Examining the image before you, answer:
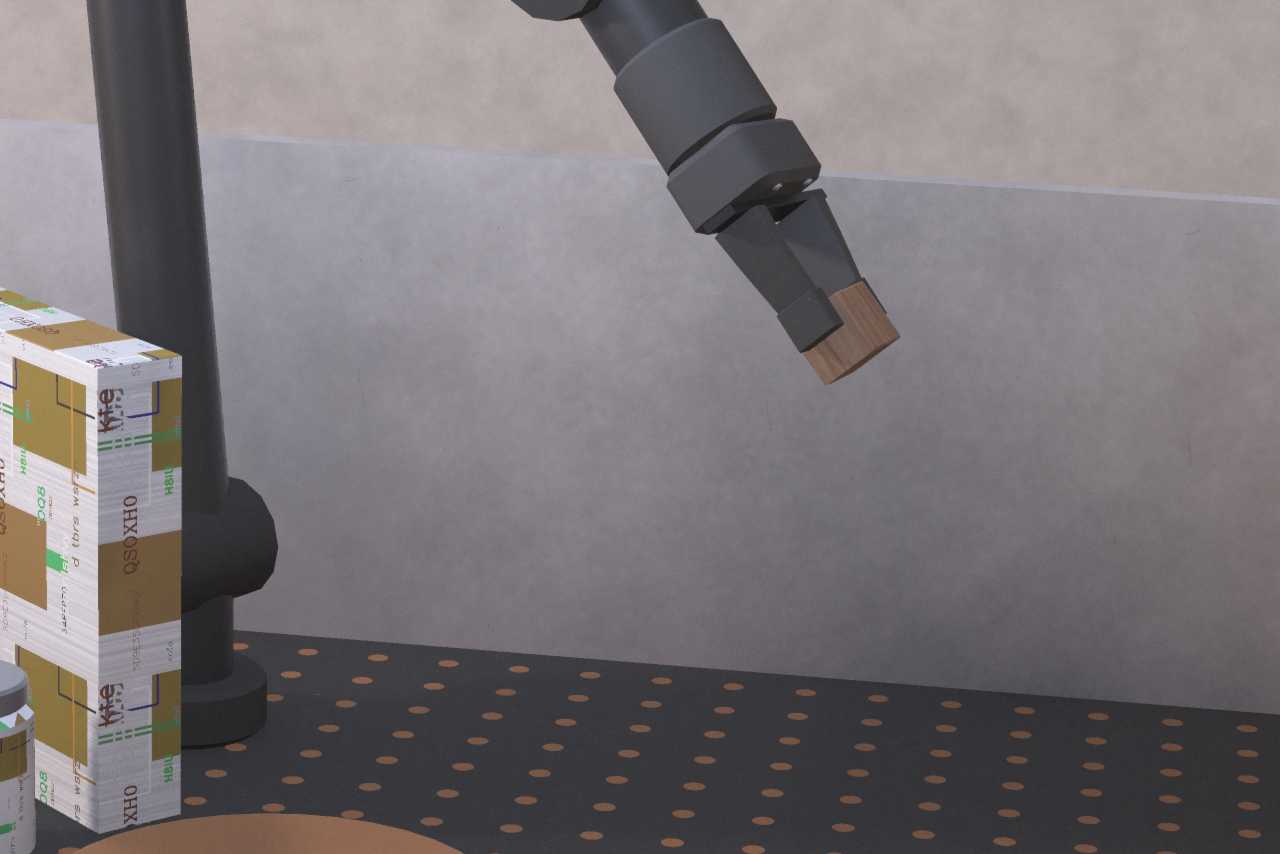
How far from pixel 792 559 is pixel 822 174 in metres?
0.250

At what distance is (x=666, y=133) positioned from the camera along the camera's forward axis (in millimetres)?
1905

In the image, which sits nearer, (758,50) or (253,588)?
(253,588)

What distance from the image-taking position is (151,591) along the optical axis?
207.0cm

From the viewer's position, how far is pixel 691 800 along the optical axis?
7.117 feet

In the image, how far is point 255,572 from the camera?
88.10 inches

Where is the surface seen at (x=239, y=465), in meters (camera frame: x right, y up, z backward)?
(-0.261, -0.025, -2.416)

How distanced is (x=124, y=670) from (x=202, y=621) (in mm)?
155

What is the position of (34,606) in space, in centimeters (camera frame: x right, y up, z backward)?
(-34.3, -10.2, -210.4)

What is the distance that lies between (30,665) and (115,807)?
9.9 cm

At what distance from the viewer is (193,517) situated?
7.222 feet

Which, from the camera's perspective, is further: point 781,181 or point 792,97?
point 792,97

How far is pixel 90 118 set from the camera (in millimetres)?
4174

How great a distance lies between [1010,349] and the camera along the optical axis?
232.1cm

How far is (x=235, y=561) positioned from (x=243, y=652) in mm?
196

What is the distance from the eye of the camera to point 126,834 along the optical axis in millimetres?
2015

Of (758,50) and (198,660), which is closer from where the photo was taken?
(198,660)
